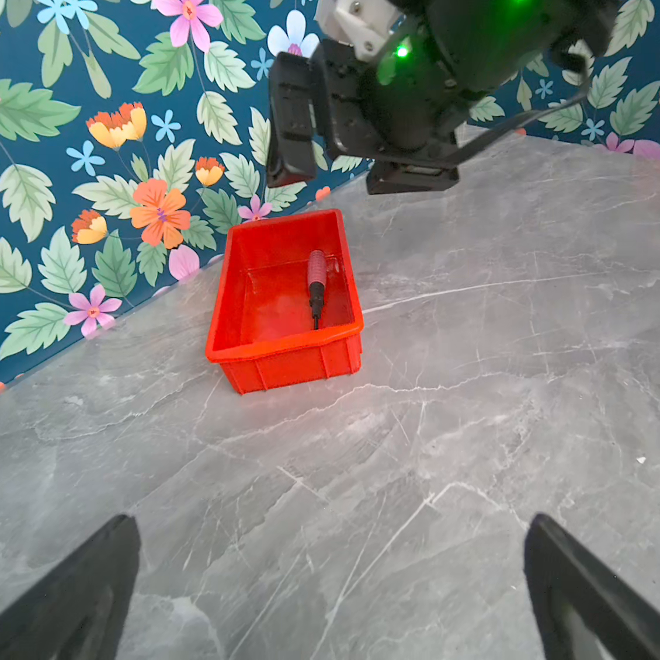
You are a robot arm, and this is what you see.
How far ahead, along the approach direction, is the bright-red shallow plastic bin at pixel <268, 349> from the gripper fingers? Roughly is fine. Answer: 0.21 m.
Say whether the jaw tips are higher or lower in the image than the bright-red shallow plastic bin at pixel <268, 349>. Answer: Lower.
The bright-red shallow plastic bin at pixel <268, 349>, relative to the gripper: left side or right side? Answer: Left.
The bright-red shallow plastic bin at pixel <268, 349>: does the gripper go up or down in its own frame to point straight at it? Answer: Down.
